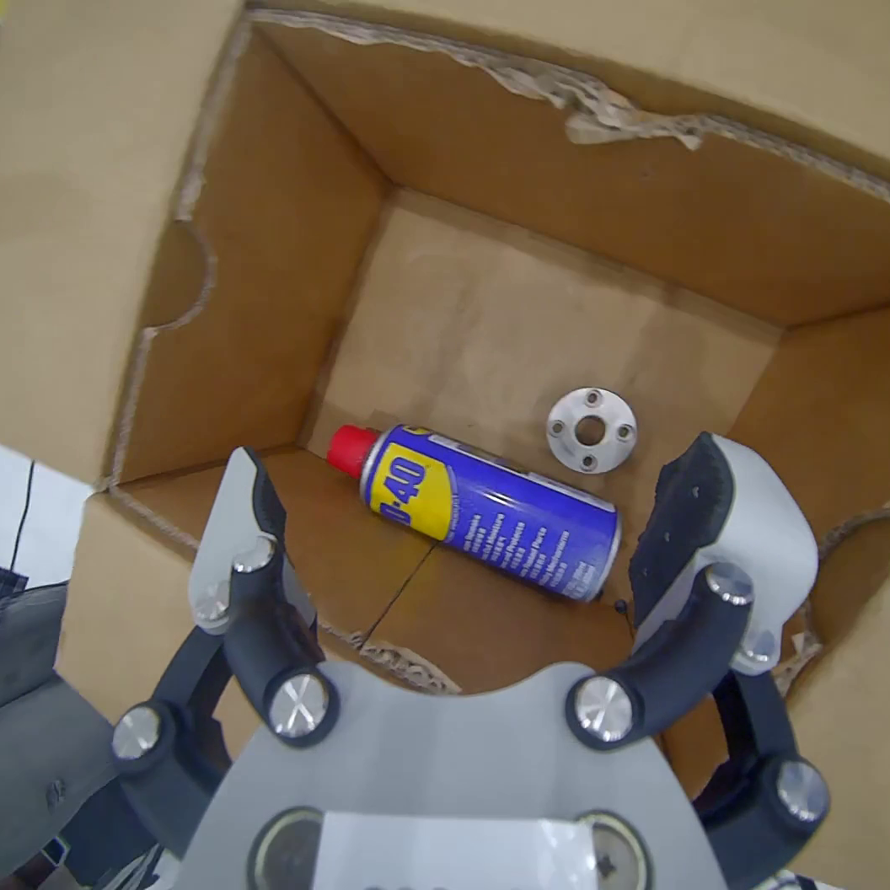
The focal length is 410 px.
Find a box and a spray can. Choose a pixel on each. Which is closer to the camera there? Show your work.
Box: pixel (72, 211), depth ~ 16.8 cm
Spray can: pixel (484, 523), depth ~ 24.2 cm
Compare the depths: 16.8 < 24.2
Closer to the camera: box
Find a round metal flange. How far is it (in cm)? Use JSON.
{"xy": [592, 430], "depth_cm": 27.4}
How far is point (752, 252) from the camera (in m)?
0.179
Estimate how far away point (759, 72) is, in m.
0.109
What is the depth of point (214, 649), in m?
0.080
